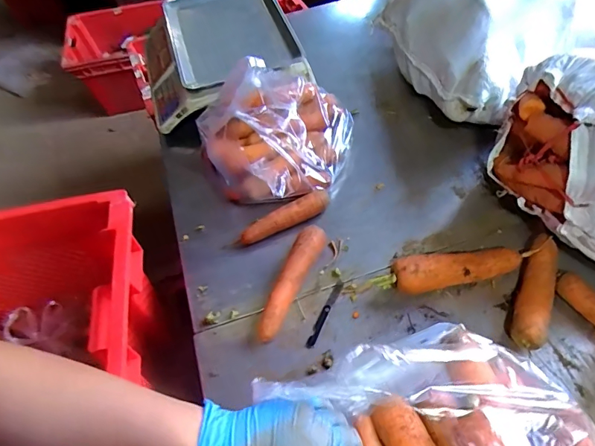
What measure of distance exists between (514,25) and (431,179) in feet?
0.934

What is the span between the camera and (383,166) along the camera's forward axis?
2.612 feet

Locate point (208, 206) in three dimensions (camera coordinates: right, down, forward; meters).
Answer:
(-0.162, -0.030, 0.805)

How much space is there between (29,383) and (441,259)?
50.4 cm

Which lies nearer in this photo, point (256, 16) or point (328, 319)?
point (328, 319)

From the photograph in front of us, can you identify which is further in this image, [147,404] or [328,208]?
[328,208]

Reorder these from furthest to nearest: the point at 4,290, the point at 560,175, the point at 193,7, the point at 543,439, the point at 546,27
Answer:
1. the point at 193,7
2. the point at 4,290
3. the point at 546,27
4. the point at 560,175
5. the point at 543,439

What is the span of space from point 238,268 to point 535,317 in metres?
0.447

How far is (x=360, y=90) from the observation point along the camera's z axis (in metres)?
1.010

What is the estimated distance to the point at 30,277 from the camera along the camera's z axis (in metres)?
0.810

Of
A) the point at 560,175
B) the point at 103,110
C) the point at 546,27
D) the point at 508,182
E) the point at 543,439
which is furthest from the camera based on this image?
the point at 103,110

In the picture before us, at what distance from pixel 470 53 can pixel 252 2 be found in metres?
0.539

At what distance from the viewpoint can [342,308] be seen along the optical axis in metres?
0.649

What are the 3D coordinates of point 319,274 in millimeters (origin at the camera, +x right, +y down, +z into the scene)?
(36, 83, 685)

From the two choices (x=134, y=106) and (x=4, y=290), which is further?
(x=134, y=106)

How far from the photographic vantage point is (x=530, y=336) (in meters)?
0.548

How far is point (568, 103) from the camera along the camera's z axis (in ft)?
1.718

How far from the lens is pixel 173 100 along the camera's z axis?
0.878 metres

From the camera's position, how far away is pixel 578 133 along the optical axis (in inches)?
19.33

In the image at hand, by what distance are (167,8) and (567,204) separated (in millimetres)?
919

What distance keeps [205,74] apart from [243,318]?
783 millimetres

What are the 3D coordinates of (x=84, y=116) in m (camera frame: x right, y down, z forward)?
(-0.979, -0.491, 2.079)

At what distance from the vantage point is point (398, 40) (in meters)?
0.887
